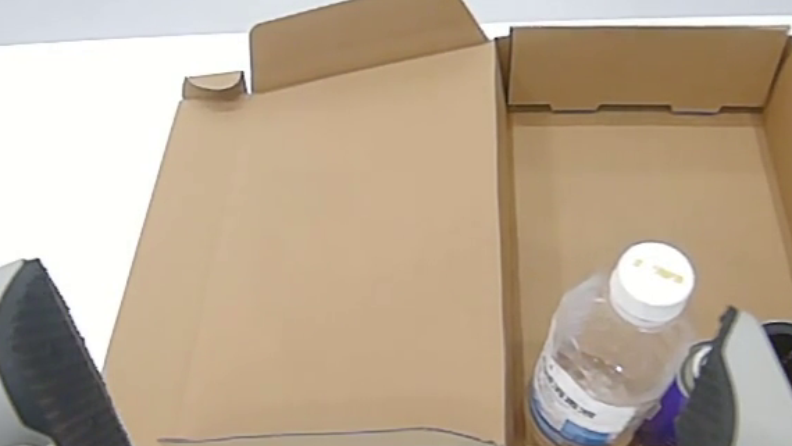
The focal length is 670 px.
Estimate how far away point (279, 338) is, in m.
0.43
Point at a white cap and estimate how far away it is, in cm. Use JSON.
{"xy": [655, 275], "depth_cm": 26.2}
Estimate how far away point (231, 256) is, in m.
0.47
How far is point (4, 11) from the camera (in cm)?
192.1
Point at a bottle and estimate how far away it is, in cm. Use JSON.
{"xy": [617, 342], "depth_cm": 28.8}
